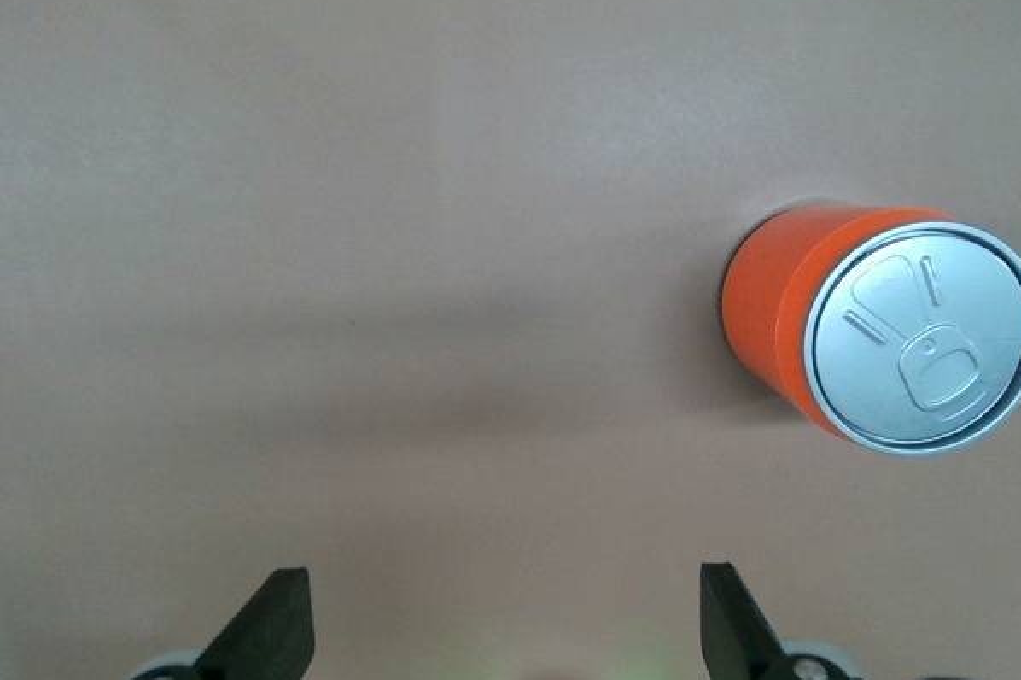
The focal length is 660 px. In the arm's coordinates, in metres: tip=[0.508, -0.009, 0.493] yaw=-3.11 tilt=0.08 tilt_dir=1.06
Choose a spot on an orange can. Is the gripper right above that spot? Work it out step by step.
Orange can: at (893, 322)
Spot straight below the gripper: (555, 301)
Offset right in the picture ~ 0.232 m
Offset up in the picture ~ 0.012 m (measured in the arm's xy plane; from this camera angle, the point appears below the landing spot)
Picture right, in the arm's axes = (cos(yaw), sin(yaw)) = (cos(-3.11), sin(-3.11)) = (-1.000, -0.032)
Picture up, in the arm's axes = (-sin(yaw), cos(yaw)) = (0.032, -1.000)
Move = offset right * picture right + offset up * picture up = 0.232 * (-1.000, -0.032) + 0.012 * (0.032, -1.000) = (-0.232, -0.019) m
New position = tip + move = (0.508, -0.009) + (-0.232, -0.019) = (0.276, -0.028) m
Length of the move = sqrt((-0.232)**2 + (-0.019)**2) = 0.233 m
Lined up (within 0.02 m)? 0.233 >= 0.02, so no
